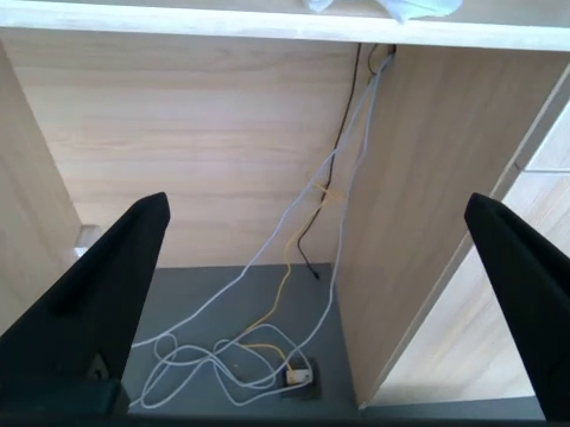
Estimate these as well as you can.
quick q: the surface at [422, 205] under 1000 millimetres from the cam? Yes
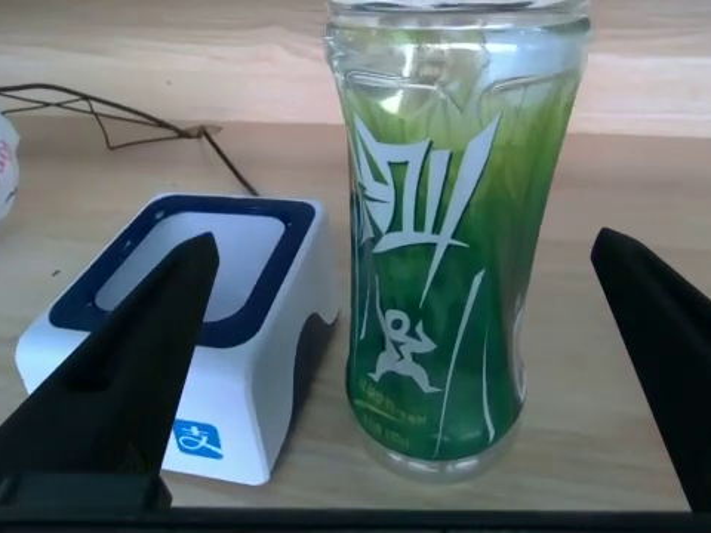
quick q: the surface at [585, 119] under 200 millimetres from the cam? No
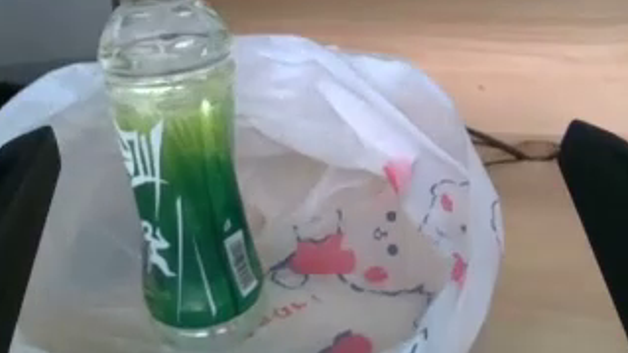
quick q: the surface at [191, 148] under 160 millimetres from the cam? No
